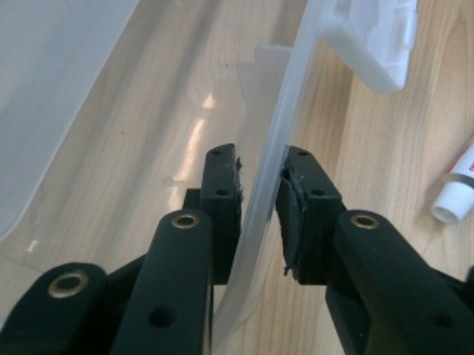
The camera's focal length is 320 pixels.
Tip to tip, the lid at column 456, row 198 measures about 0.8 in.
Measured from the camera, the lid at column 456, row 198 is 5.9 in away.
